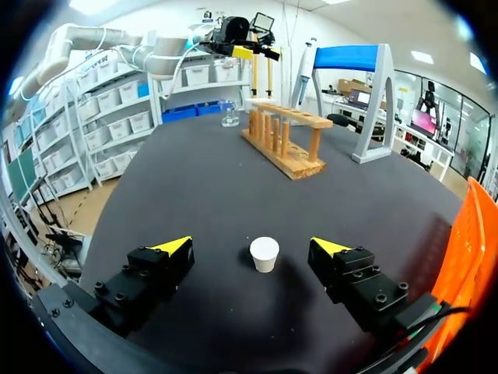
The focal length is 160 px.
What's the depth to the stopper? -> 11.3 cm, roughly.
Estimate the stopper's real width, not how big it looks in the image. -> Approximately 2.0 cm.
